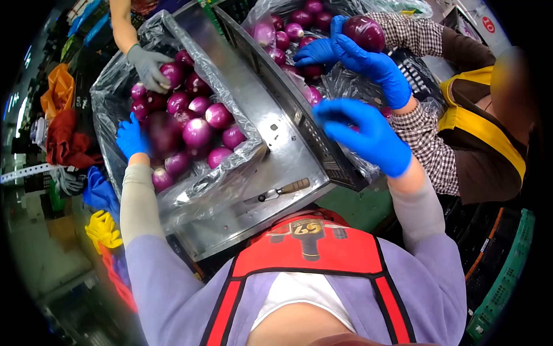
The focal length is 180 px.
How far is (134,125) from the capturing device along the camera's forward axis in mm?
386

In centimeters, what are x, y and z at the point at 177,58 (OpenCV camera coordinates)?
(-33.0, -40.2, 48.4)

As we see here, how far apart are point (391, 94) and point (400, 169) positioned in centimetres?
12.7

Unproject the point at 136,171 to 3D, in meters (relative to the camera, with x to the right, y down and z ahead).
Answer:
(-0.299, 0.002, 0.315)

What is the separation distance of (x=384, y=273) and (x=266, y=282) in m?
0.160

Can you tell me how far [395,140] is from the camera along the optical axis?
0.611 ft

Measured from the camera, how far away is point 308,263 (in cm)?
20.8

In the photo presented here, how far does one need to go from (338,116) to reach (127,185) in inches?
16.07

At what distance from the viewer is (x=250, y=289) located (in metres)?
0.188

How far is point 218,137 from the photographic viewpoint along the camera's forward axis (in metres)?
0.514

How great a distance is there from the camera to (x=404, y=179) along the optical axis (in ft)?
0.658

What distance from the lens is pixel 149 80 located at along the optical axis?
380 mm

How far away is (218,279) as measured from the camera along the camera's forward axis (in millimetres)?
213

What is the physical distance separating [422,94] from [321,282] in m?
0.559

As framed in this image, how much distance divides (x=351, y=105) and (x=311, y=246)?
0.678 ft

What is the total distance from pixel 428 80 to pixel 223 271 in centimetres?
63.0

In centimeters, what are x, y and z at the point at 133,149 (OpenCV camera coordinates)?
(-36.7, -5.7, 37.3)

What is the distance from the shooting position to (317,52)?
0.381 meters
